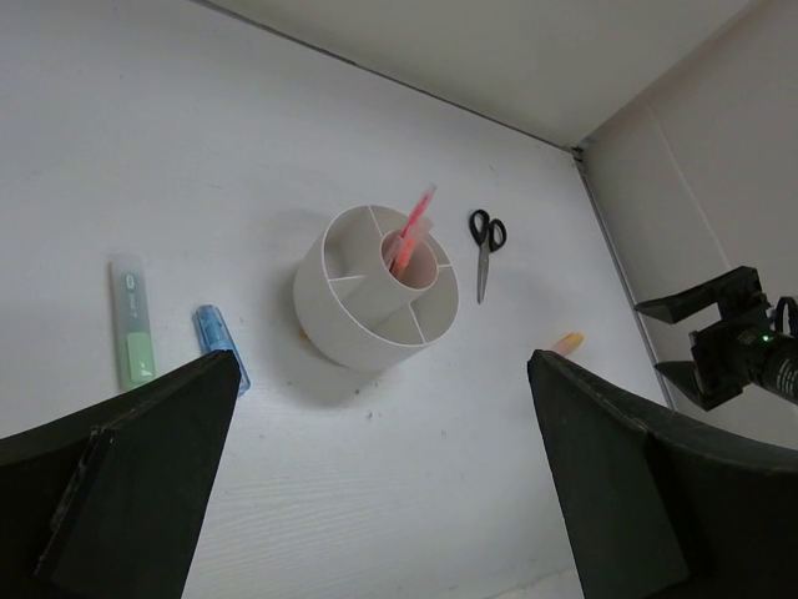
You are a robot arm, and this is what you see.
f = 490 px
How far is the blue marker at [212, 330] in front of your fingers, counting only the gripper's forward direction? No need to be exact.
Something like 17 cm.
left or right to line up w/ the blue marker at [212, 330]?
From what I can see, left.
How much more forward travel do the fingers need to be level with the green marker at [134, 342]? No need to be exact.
Approx. 13 cm.
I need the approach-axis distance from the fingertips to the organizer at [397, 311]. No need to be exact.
20 cm from the fingertips.
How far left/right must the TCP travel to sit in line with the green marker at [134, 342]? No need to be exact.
About 20 cm to the left.
